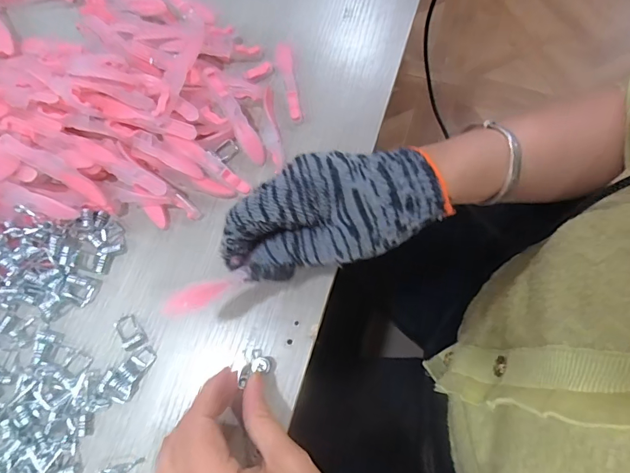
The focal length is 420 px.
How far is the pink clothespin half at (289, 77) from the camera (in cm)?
33.8
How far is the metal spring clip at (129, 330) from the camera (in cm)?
28.8
